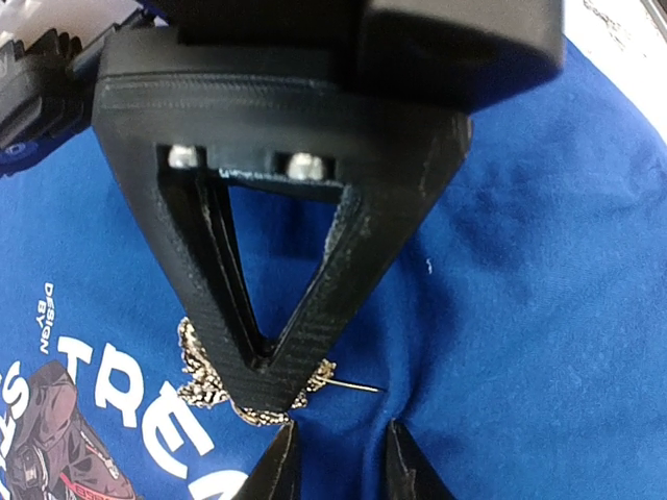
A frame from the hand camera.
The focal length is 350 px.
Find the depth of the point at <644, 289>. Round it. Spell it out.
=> Nine centimetres.
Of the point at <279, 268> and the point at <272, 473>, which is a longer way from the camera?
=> The point at <279, 268>.
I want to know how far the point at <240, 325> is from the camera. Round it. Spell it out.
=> Eight centimetres.
